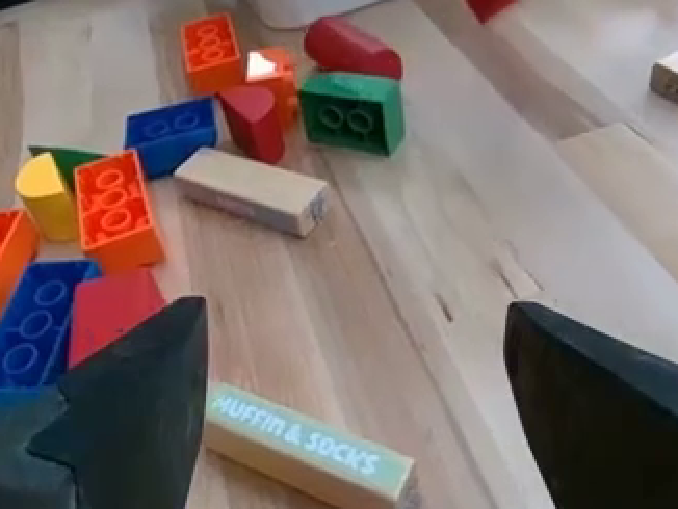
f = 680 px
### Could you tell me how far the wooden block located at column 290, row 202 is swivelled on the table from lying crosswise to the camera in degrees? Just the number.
33

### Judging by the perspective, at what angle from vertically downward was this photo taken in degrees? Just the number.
45

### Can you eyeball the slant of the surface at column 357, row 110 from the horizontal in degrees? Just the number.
89

